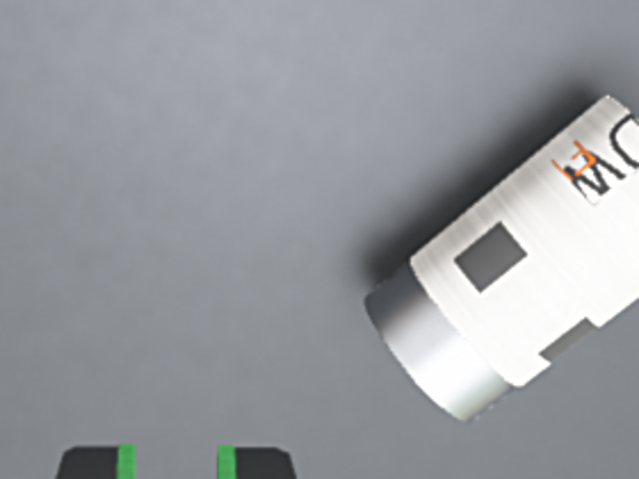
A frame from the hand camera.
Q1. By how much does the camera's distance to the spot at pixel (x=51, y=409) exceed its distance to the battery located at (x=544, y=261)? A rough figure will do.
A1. About 0.03 meters

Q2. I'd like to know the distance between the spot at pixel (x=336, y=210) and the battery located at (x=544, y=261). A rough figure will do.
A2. About 0.04 meters

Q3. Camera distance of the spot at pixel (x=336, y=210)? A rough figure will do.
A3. About 0.22 meters

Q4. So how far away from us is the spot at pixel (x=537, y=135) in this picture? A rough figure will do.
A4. About 0.22 meters

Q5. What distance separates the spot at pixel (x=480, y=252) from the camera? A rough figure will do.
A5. About 0.20 meters

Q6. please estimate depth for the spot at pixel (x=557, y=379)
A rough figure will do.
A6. About 0.25 meters

